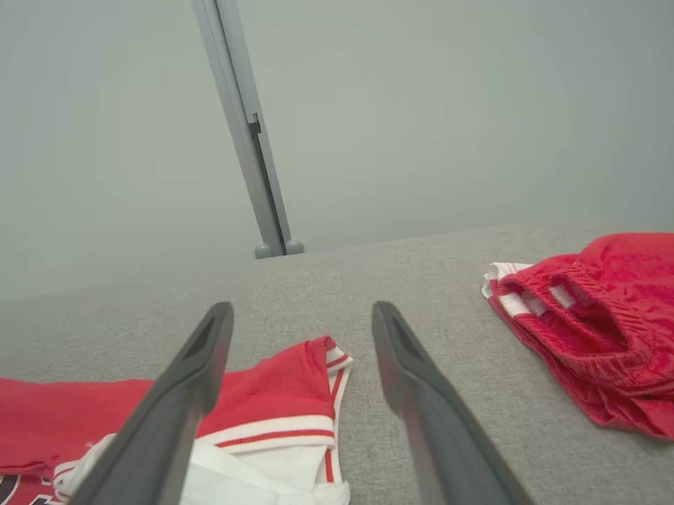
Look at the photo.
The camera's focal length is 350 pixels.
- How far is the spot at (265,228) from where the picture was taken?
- ~77.8 cm
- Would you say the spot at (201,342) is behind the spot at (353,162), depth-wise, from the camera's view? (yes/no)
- no
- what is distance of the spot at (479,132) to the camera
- ~68.5 cm
